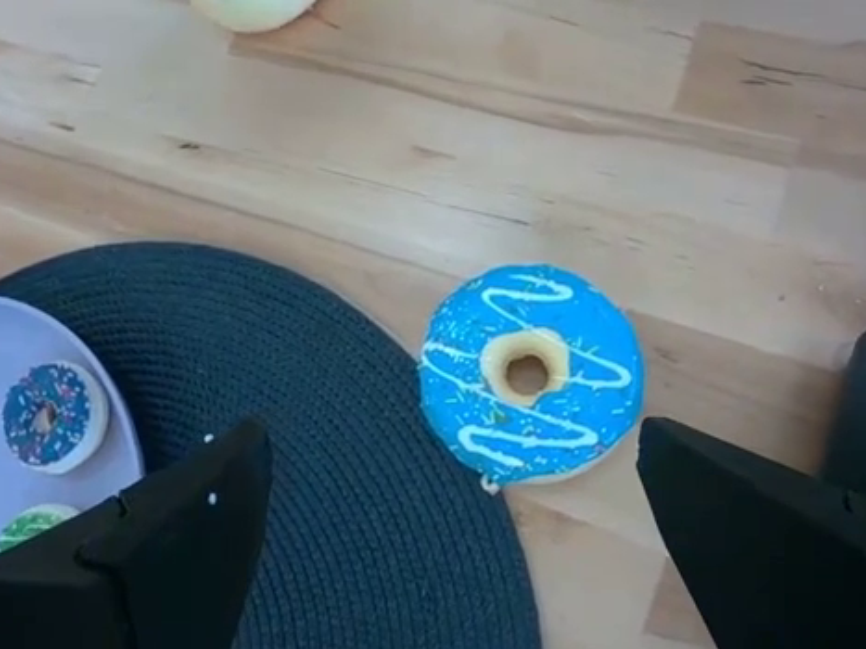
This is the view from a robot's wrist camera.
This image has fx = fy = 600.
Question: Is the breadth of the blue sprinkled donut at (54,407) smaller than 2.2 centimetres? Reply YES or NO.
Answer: NO

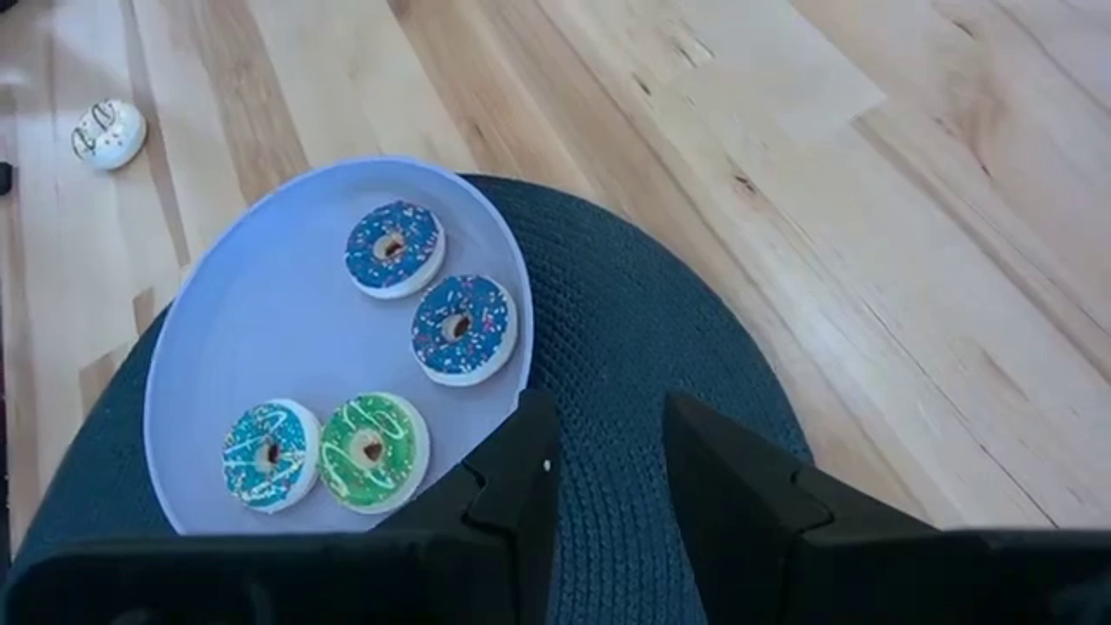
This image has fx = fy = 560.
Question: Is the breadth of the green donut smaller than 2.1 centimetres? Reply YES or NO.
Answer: NO

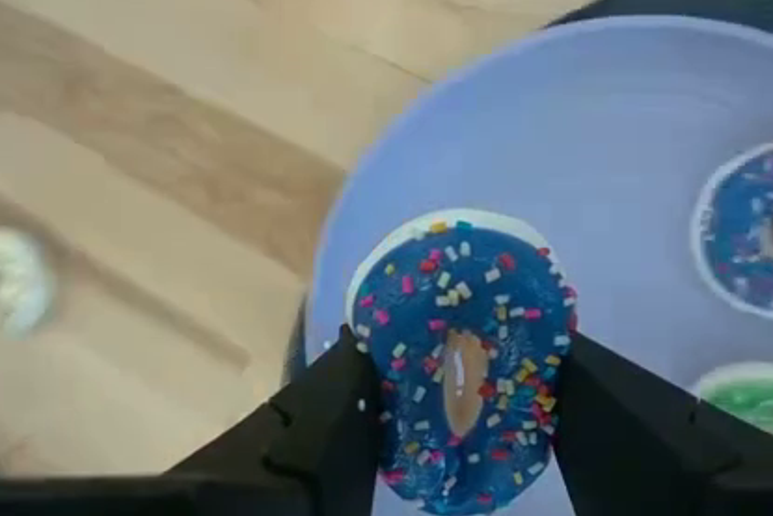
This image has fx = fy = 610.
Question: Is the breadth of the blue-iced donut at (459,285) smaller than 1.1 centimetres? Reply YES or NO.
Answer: NO

